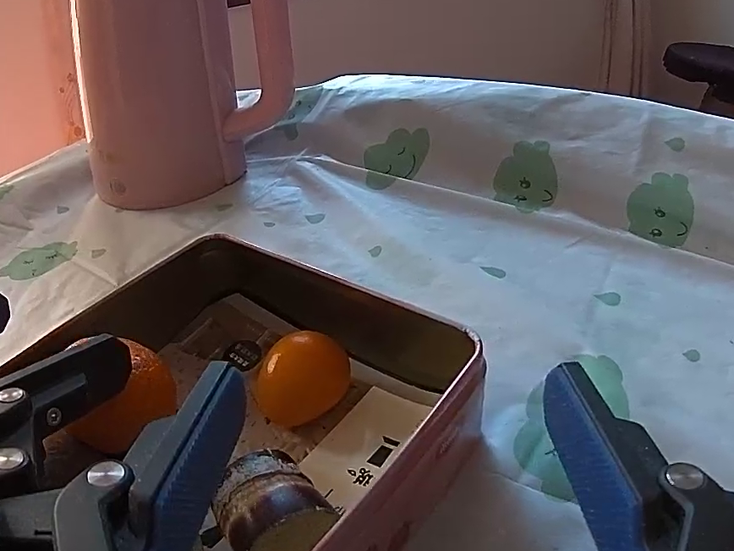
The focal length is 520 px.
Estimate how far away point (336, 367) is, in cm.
19.1
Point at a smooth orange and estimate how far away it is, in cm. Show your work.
Location: (303, 373)
Endpoints: (271, 349), (330, 408)
Apparent size = √((330 − 271)² + (408 − 349)²) = 83 px
Real size ≈ 3.2 cm
Depth = focal length × real size / apparent size = 520 × 3.2 / 83 = 20.0 cm
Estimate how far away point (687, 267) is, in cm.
26.5
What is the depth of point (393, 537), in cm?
13.6
